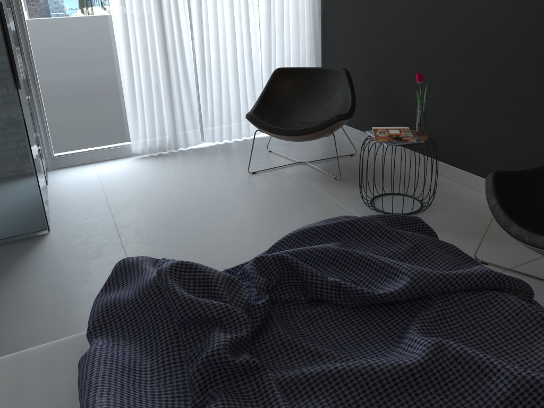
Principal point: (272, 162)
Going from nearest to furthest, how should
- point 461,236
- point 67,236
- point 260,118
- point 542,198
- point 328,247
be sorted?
point 328,247 < point 542,198 < point 461,236 < point 67,236 < point 260,118

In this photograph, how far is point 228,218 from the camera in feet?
9.17

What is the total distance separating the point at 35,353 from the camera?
3.77 feet

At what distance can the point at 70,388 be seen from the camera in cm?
104

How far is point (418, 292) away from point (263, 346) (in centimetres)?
36

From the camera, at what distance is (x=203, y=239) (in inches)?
101

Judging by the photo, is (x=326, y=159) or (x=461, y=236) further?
(x=326, y=159)

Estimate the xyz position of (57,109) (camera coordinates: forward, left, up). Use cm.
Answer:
(372, 170, 42)

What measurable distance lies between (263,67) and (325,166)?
121 cm

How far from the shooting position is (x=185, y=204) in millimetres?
3019

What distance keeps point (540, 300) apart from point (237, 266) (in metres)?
1.42

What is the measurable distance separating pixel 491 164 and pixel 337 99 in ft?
4.05

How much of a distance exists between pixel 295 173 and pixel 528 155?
4.96 ft

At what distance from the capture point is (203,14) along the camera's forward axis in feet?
12.8

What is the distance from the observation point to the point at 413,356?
0.90 m

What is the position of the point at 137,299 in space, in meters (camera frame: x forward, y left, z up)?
(1.06, 0.30, -0.31)

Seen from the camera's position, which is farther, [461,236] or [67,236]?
[67,236]

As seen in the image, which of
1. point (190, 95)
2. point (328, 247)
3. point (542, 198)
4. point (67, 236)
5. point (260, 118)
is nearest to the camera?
point (328, 247)

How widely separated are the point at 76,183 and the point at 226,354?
9.61 ft

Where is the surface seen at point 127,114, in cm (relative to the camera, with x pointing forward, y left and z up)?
(383, 118, 39)

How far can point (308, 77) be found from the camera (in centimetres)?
378

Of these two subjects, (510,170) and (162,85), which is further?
(162,85)

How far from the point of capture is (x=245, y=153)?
395 centimetres
